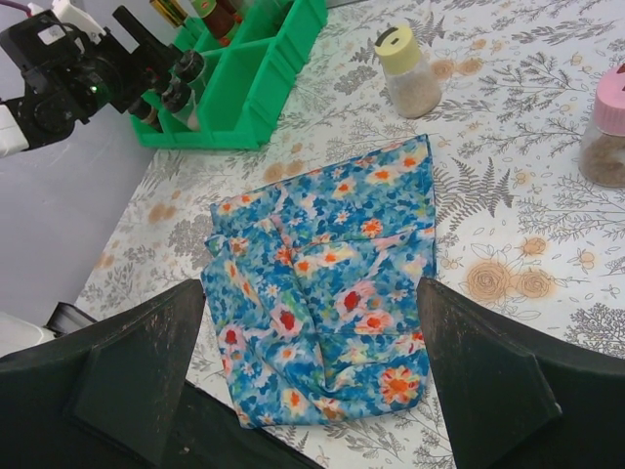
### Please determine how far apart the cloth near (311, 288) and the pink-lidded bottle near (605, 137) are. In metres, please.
0.333 metres

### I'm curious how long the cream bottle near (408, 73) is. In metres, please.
0.115 metres

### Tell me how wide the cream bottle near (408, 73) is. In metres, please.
0.054 metres

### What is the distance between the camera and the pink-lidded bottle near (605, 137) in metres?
0.321 metres

